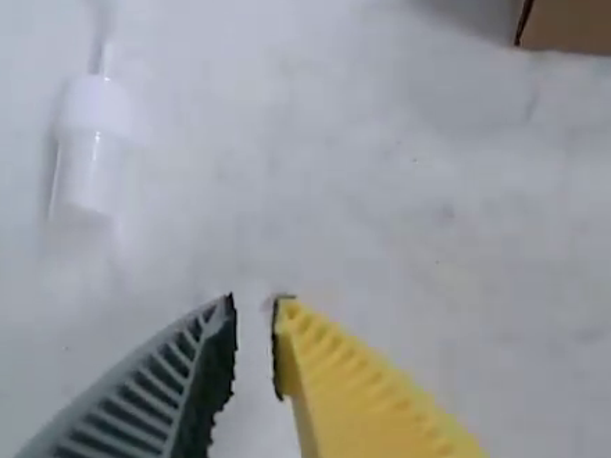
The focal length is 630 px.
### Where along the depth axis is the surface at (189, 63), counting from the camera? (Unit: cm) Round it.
20 centimetres

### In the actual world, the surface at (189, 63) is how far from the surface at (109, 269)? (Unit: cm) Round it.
7 centimetres

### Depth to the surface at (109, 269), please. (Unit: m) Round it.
0.18 metres

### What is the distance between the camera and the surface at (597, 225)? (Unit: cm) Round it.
16 centimetres

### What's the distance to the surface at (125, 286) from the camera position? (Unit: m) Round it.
0.17 metres

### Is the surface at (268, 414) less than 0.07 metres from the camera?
No

